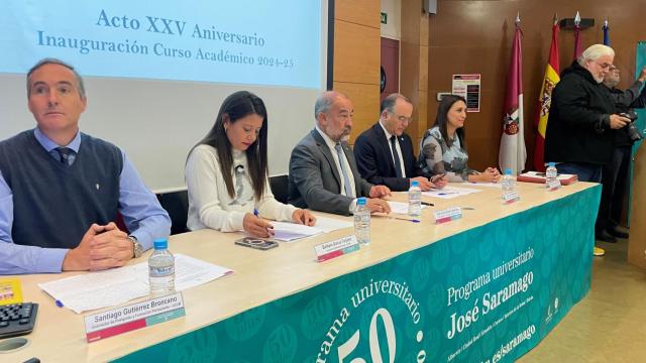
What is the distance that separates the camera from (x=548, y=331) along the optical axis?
104 inches

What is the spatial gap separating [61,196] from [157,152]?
111 cm

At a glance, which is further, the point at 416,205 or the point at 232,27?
the point at 232,27

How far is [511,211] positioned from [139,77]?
1952mm

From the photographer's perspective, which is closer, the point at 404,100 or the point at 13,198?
the point at 13,198

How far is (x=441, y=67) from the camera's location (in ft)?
18.3

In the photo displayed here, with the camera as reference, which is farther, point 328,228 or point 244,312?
point 328,228

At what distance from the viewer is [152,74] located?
266cm

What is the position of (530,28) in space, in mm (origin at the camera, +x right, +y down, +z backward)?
(2197, -1620, -5340)

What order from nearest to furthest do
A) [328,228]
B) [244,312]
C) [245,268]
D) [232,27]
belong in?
1. [244,312]
2. [245,268]
3. [328,228]
4. [232,27]

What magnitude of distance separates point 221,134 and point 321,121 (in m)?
0.64

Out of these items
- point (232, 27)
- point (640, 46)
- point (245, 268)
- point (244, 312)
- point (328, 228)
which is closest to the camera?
point (244, 312)

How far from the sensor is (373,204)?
7.22 ft

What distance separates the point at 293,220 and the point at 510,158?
3.81 meters

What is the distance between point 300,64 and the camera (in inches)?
139

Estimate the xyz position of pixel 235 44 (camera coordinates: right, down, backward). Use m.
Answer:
(-0.52, -0.81, -3.00)

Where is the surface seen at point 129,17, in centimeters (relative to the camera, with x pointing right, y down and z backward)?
(-96, -81, -249)

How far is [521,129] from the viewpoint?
528 cm

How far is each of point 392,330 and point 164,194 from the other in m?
1.66

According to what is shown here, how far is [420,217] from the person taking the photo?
7.13 ft

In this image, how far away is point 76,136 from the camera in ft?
5.55

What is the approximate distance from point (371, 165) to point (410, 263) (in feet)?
5.20

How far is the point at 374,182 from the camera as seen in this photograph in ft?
10.4
